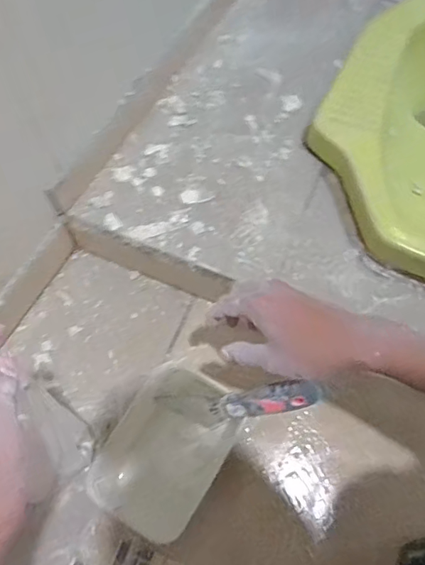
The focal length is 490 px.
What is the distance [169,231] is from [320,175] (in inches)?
8.57

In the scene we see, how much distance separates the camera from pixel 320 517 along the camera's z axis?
577 mm

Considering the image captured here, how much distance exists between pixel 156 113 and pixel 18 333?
0.36 meters

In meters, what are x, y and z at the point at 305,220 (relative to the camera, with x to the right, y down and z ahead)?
(0.121, -0.081, 0.636)

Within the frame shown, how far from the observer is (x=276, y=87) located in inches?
28.88

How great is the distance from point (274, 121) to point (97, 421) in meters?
0.48

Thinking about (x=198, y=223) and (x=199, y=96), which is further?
(x=199, y=96)

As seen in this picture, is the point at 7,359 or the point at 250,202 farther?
the point at 250,202

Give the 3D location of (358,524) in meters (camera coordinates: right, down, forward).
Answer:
(0.172, 0.286, 0.574)

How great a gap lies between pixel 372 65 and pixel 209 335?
43.2 cm

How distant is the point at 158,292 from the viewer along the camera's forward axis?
2.230 feet

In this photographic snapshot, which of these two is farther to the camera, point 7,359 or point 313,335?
point 313,335

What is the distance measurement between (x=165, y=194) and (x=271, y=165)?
150mm

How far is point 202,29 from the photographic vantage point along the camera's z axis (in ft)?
2.43

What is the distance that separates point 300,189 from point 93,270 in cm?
30.8

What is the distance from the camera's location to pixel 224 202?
2.132 ft

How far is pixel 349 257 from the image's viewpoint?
0.61 m

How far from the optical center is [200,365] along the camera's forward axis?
64.1 centimetres

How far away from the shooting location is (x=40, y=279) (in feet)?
2.17

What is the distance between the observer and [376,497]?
58.1 centimetres

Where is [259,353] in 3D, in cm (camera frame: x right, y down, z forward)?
(4.2, 6.4, 43.7)

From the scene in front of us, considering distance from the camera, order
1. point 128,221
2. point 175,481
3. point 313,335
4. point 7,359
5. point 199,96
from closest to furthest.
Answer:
point 7,359, point 313,335, point 175,481, point 128,221, point 199,96

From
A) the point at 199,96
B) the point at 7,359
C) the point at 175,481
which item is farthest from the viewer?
the point at 199,96
